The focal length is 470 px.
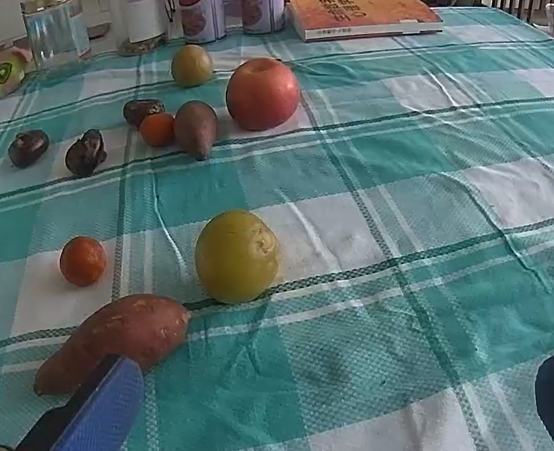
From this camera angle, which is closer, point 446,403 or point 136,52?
point 446,403

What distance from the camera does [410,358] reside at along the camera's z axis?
9.13 inches

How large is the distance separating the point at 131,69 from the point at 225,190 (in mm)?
319

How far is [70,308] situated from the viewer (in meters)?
0.28

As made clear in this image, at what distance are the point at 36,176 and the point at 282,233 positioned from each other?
258 millimetres

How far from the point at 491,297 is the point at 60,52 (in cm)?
62.7

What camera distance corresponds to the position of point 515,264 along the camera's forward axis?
270mm

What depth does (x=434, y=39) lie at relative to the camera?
22.90 inches

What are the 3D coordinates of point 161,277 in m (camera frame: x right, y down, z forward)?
(-0.074, 0.033, 0.292)

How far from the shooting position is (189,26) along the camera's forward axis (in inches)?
23.80

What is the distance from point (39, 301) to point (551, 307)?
331 mm

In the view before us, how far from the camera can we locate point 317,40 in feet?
1.92

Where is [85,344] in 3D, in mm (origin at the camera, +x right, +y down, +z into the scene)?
(-99, 59, 218)

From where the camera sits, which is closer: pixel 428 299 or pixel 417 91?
pixel 428 299

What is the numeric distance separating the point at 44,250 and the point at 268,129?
0.726 ft

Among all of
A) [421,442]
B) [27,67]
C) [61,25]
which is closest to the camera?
[421,442]

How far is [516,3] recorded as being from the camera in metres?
1.92

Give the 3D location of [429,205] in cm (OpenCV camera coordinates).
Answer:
(10.9, -1.5, 32.3)

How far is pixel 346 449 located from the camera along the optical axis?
0.651 ft

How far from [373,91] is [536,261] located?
0.856 ft

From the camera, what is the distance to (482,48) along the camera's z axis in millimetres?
550

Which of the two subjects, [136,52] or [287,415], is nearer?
[287,415]

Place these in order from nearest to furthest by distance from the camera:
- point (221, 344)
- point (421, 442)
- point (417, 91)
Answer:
point (421, 442) < point (221, 344) < point (417, 91)
